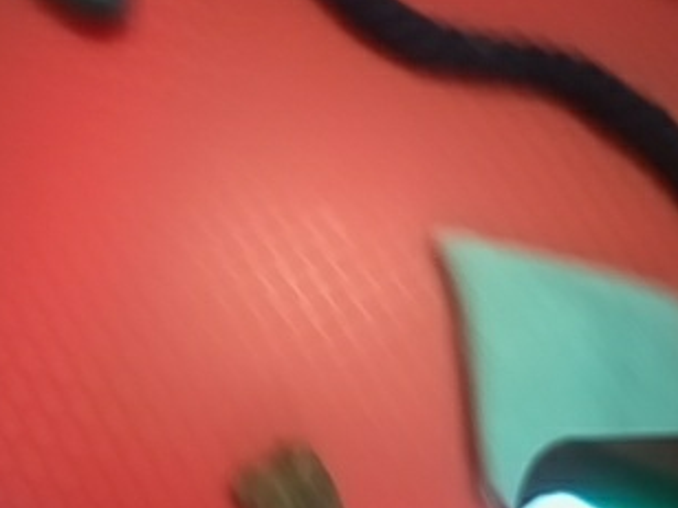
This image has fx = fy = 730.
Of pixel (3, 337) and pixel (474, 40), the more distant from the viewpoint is pixel (474, 40).
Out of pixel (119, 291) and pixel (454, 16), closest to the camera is pixel (119, 291).
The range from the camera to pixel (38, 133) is 25 cm.
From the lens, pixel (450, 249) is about 26 cm away.
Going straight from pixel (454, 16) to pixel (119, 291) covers 16 cm.
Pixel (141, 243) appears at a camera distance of 25 cm.
